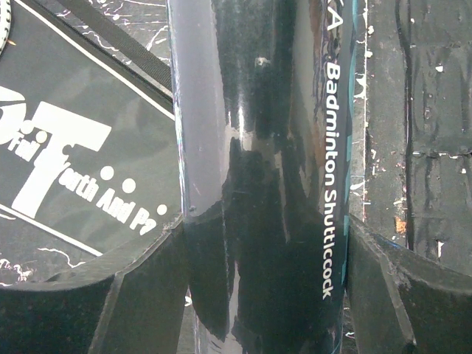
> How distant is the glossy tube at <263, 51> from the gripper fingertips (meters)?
~0.081 m
